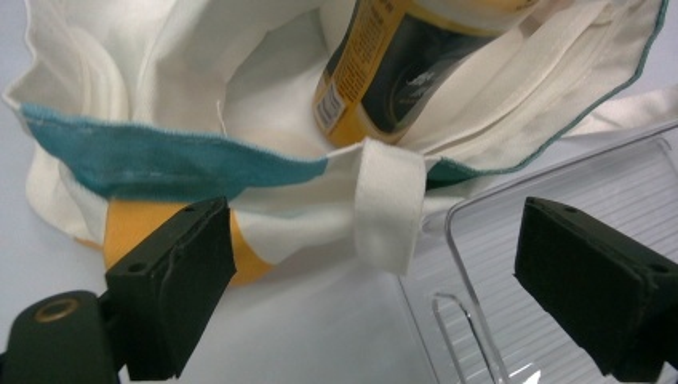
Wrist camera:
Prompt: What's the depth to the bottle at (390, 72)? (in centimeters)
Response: 14.3cm.

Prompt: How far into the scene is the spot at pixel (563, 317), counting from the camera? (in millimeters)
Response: 79mm.

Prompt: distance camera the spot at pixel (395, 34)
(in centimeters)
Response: 12.7cm.

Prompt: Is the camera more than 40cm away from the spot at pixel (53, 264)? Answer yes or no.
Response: No.

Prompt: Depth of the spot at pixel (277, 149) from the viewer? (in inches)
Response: 8.2in.

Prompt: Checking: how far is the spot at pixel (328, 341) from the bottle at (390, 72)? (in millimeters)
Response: 142mm.

